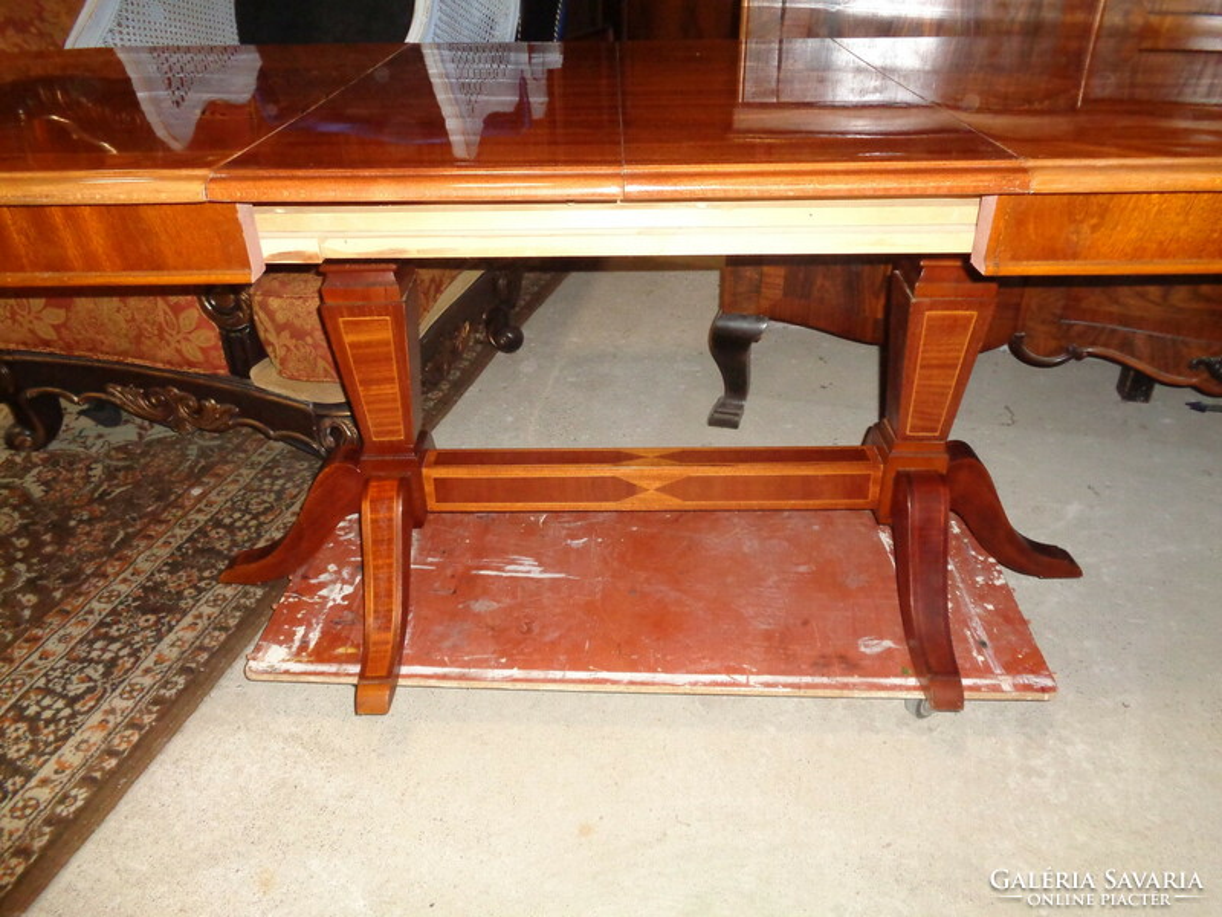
From the viewpoint of this photo, the table apron at pixel column 622, row 228 is one hundred eighteen centimetres away.
From the viewpoint of this photo, point column 935, row 572 is one hundred fifty-five centimetres away.
The curved table foot at pixel column 384, row 590 appears at a camera distance of one hundred fifty-eight centimetres.
